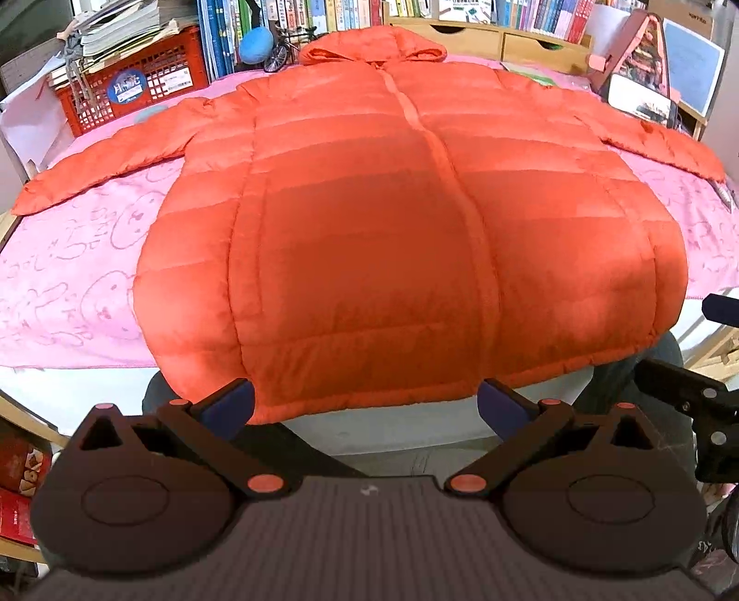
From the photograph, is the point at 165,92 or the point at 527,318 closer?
the point at 527,318

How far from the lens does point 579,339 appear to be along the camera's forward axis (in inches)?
7.78

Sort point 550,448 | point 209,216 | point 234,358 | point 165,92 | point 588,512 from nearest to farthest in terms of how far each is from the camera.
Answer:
point 588,512, point 550,448, point 234,358, point 209,216, point 165,92

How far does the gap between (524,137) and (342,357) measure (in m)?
0.26

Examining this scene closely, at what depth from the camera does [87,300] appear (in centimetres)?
20.2

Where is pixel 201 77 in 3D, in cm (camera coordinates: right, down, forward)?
(-32.8, -43.1, 51.5)

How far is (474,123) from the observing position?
28.5cm

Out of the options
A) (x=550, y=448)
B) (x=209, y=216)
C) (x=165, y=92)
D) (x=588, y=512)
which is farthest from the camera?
(x=165, y=92)

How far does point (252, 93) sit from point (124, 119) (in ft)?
1.30

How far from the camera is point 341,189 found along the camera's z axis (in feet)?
0.73

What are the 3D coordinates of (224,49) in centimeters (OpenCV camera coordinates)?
(-28.3, -48.8, 50.2)

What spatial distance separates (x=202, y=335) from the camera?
182mm

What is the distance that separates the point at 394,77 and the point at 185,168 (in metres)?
0.29

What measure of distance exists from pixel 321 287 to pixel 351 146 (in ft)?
0.44

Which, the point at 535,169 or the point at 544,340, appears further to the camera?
the point at 535,169

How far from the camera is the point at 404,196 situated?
0.708 ft

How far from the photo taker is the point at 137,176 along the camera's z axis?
30.4cm

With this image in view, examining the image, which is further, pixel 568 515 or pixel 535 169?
pixel 535 169

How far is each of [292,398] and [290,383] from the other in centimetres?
1.1

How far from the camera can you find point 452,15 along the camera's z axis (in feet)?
1.62

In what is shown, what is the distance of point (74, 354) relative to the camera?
0.22 m

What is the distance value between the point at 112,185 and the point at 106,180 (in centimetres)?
2.5

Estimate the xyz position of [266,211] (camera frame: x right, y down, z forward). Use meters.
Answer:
(-0.066, -0.056, 0.212)
